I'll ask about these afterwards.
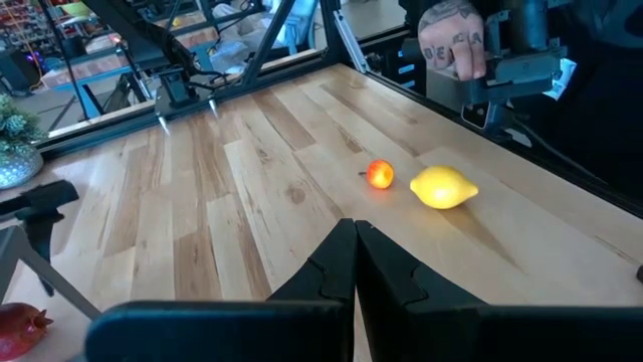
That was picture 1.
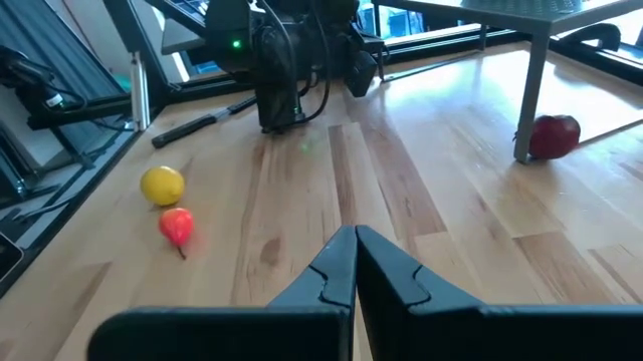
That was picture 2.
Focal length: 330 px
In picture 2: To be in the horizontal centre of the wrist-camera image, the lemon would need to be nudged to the right.
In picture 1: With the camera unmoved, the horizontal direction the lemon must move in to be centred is left.
